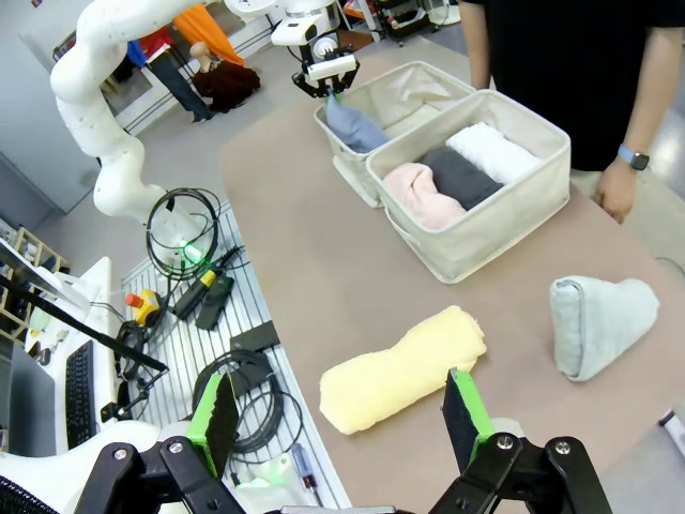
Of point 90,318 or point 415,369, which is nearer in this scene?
point 415,369

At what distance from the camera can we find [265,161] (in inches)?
38.67

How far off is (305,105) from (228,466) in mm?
960

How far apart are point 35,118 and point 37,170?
63.7 cm

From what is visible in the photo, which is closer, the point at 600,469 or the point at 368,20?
the point at 600,469

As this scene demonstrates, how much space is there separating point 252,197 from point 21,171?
4.255m

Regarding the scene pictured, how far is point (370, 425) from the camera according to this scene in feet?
1.645

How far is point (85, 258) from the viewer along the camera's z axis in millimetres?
3020

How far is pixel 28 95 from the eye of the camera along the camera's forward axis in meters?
2.819

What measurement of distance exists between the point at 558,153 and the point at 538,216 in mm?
118

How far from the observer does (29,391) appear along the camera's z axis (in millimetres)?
845

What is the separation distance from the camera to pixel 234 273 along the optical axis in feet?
3.326

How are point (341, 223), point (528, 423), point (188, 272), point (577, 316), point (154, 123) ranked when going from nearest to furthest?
point (577, 316) → point (528, 423) → point (341, 223) → point (188, 272) → point (154, 123)

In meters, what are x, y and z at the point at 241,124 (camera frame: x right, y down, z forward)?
(-0.848, -1.169, 3.014)

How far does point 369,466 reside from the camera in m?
0.501

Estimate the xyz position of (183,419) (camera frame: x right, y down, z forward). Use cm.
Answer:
(-37.8, 36.3, 81.8)

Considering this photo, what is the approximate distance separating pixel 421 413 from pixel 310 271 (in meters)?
0.336

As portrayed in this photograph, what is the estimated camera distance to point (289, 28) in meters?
0.582

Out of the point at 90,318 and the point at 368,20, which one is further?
the point at 368,20

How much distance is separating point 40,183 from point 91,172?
2.238 ft

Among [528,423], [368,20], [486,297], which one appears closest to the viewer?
[528,423]

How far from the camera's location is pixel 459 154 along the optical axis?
25.35 inches

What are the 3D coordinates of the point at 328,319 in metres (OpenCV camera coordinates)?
(-0.026, 0.092, 0.658)
